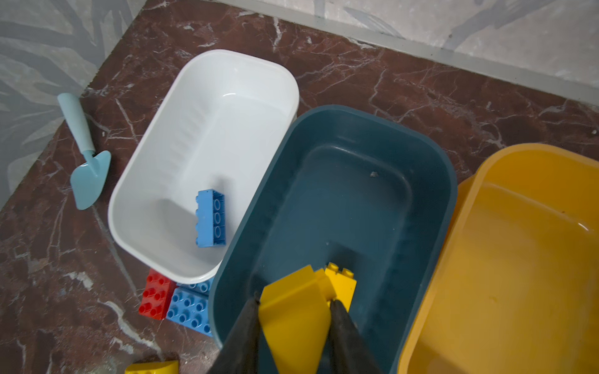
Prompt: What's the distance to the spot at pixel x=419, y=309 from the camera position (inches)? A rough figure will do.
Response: about 6 inches

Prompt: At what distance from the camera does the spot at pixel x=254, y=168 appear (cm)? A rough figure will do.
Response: about 29 centimeters

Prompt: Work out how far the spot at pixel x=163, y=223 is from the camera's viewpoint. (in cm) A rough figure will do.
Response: about 28 centimeters

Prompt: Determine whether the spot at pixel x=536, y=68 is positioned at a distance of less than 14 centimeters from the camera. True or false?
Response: false

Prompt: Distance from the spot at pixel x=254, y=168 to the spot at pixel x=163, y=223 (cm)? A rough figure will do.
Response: about 14 centimeters

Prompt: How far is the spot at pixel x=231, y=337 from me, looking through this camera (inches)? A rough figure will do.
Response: about 3 inches

